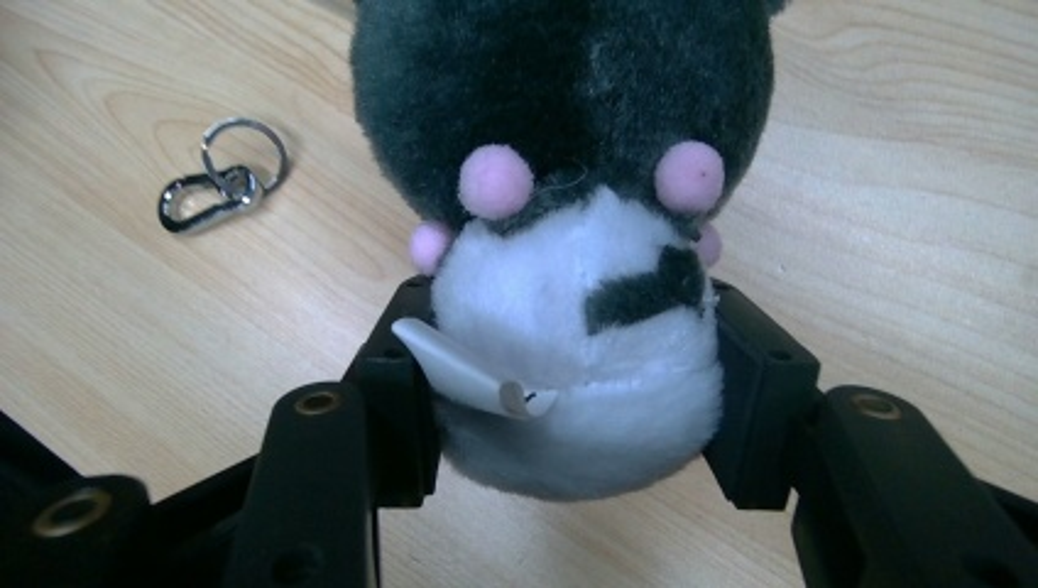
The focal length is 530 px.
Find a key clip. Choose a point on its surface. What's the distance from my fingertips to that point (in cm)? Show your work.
Where the fingertips would meet: pixel (560, 324), depth: about 11.2 cm
Key clip: pixel (236, 182), depth: about 20.6 cm
Forward = object depth - fingertip depth = 20.6 - 11.2 = 9.4 cm
Right of the fingertips: about -11.9 cm
Down from the fingertips: about -5.0 cm
Straight-line distance = sqrt(forward^2 + right^2 + down^2) = sqrt(9.4^2 + (-11.9)^2 + (-5.0)^2) = 16.0 cm
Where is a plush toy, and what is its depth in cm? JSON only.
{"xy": [559, 116], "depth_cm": 7.0}
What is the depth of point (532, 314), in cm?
7.4
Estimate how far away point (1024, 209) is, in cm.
16.6
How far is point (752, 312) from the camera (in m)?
0.088
